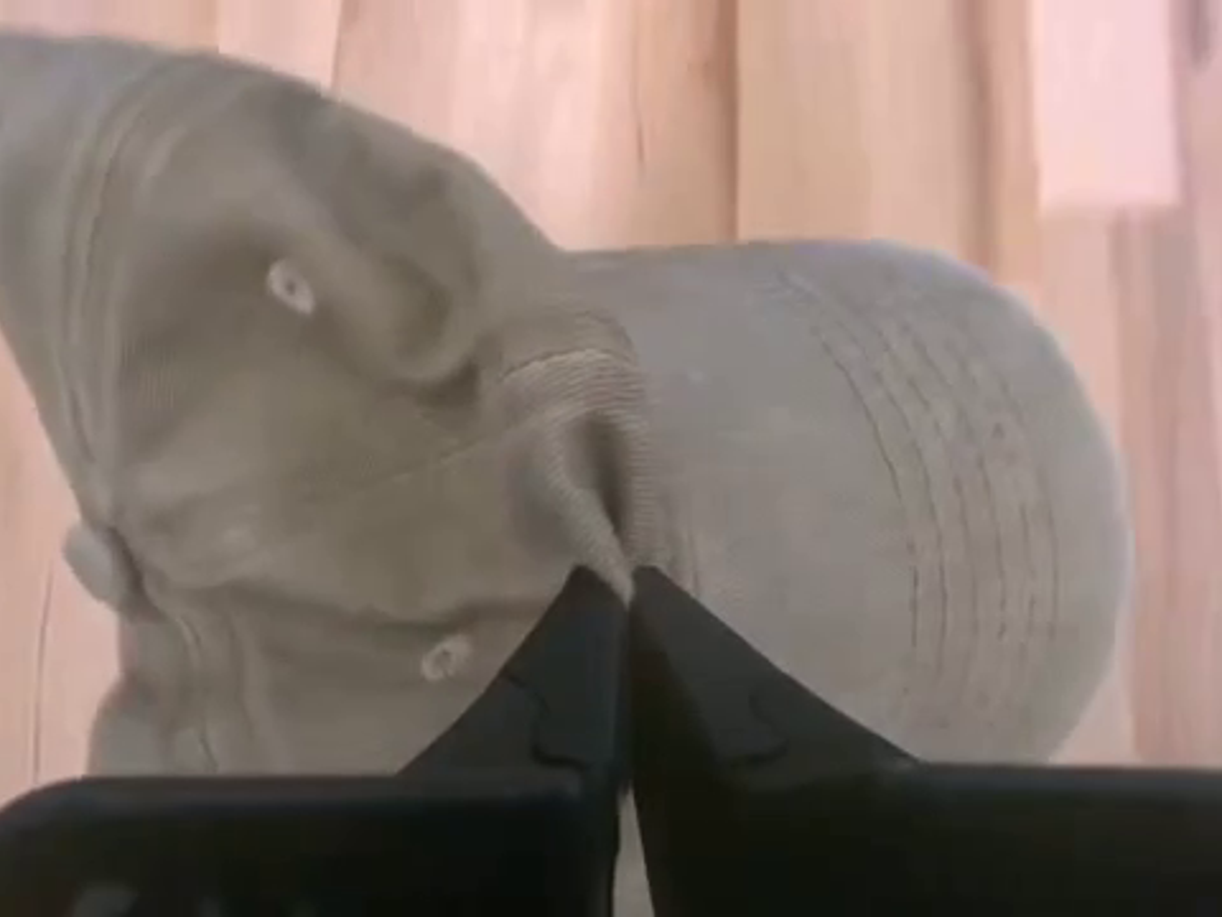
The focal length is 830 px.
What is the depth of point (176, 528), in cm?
13.9
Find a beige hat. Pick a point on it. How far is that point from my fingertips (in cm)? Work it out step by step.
Where the fingertips would meet: pixel (619, 604), depth: about 10.9 cm
Beige hat: pixel (395, 408), depth: about 13.1 cm
Forward = object depth - fingertip depth = 13.1 - 10.9 = 2.2 cm
Right of the fingertips: about -3.3 cm
Down from the fingertips: about -2.7 cm
Straight-line distance = sqrt(forward^2 + right^2 + down^2) = sqrt(2.2^2 + (-3.3)^2 + (-2.7)^2) = 4.8 cm
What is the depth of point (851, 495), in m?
0.124
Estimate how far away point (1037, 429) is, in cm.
13.1
